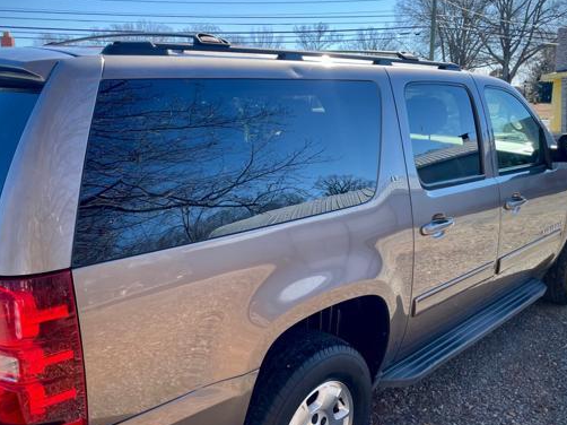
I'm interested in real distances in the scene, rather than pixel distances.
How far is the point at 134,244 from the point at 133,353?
32 centimetres

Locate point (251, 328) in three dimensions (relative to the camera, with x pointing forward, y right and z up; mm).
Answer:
(1710, -113, -406)

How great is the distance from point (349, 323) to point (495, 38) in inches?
2030

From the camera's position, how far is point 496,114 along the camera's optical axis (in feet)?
11.0

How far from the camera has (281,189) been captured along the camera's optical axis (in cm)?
191

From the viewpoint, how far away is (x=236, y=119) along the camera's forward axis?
178 centimetres

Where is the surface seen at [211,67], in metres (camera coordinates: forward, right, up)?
(1.75, -0.26, 0.52)

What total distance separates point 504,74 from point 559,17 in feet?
19.9

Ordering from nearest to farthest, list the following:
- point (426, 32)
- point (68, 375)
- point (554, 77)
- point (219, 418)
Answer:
point (68, 375), point (219, 418), point (554, 77), point (426, 32)

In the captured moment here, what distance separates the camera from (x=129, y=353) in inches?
56.2

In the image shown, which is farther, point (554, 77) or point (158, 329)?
point (554, 77)

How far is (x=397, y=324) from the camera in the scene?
8.07ft

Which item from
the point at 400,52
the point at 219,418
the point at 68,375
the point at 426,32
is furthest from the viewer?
the point at 426,32

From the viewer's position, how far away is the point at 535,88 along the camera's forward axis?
48900mm

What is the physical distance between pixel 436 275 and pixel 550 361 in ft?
5.08

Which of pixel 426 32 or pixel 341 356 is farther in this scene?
pixel 426 32

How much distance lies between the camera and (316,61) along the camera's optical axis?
221 centimetres

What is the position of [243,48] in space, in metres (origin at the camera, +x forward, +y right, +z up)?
(2.09, -0.17, 0.69)

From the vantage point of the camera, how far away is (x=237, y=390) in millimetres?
1724

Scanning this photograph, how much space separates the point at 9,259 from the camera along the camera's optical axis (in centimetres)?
125

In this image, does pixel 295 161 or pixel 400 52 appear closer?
pixel 295 161

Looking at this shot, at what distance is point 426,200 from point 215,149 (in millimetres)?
1262

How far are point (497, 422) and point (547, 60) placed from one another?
174 ft
